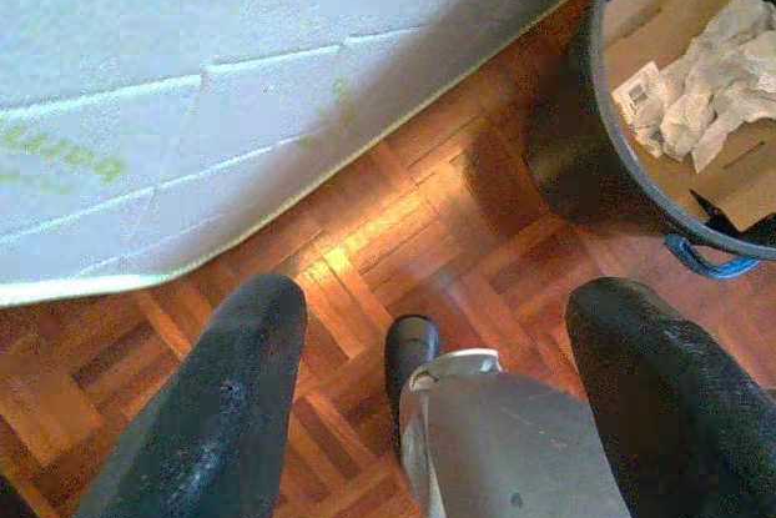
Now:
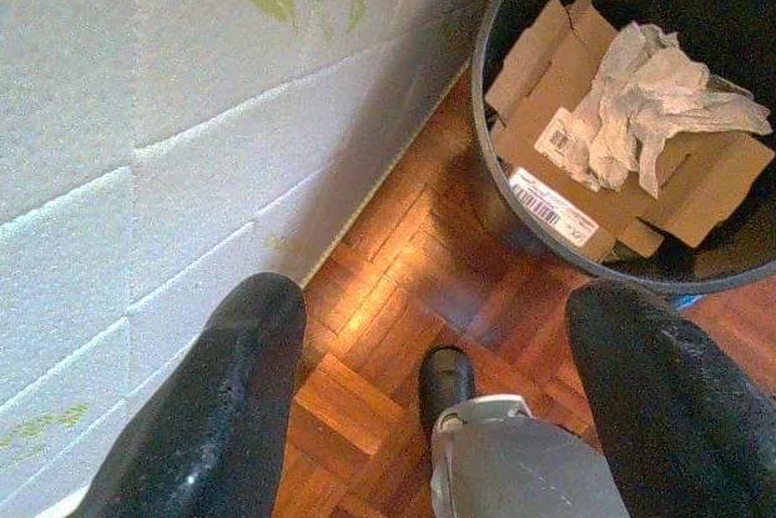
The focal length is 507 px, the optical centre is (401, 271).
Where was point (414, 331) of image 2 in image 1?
[428, 251]
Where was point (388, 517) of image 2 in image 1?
[348, 421]
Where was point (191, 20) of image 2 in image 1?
out of view
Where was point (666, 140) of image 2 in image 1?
[745, 123]
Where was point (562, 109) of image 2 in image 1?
[652, 64]
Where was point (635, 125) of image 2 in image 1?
[720, 98]
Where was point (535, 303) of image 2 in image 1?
[553, 259]
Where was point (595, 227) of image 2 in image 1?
hidden
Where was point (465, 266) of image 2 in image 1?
[498, 204]
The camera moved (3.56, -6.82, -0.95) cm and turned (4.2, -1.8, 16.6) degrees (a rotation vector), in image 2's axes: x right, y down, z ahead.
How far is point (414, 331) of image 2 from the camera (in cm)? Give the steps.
Same point in image 1: (428, 251)
Lens distortion: small
Without the rotation = (428, 251) rotated by (-4.2, 1.8, -16.6) degrees = (442, 278)
Shift in y = 278 - 331 = -53 px
Pixels from centre = 278 - 271 = 7 px
Depth = (focal length * move down - pixels from centre * move ahead) / shift = (507 * (-6.82) - 7 * (-0.95)) / (-53) = (-3457.74 - (-6.65)) / (-53) = -3451.09 / (-53) = 65.1 cm
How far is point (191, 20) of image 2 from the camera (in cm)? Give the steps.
Same point in image 1: out of view, so can't triangulate
Depth ~ 18.7 cm
